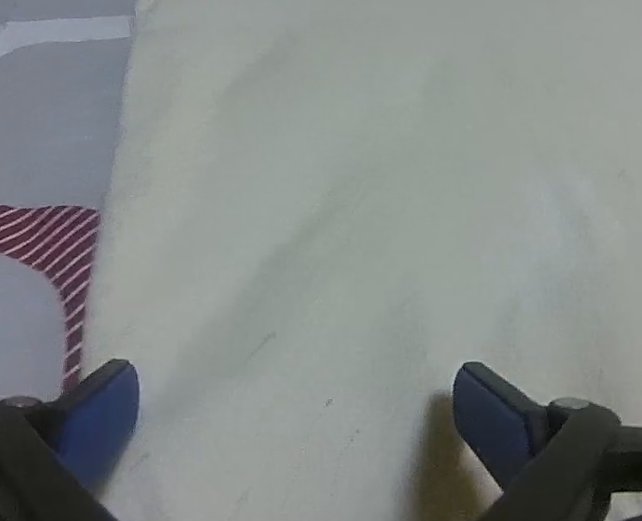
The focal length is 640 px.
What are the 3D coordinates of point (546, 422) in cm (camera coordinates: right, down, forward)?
(4.0, 2.9, 10.8)

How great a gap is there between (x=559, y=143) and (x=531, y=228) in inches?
2.16

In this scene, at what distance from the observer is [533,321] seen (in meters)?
0.19

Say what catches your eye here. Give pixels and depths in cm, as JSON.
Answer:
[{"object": "cream garment", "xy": [427, 171], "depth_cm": 22.7}]

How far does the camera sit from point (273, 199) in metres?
0.21

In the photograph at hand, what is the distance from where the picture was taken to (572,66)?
286 millimetres

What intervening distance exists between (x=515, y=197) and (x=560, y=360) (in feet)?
0.22

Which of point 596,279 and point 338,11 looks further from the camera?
point 338,11

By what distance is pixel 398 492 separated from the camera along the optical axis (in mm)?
151

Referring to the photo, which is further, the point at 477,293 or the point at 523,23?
the point at 523,23

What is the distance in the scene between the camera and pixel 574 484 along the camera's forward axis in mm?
80

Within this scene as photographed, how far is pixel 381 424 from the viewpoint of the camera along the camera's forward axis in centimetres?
16.3

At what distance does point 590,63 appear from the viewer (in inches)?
11.45

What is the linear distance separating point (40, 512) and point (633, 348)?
0.17 m

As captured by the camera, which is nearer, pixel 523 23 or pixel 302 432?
pixel 302 432

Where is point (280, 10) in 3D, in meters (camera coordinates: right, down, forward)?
(-0.019, -0.120, 0.291)

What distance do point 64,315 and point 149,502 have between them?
66 mm

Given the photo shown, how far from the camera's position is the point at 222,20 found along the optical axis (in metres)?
0.28
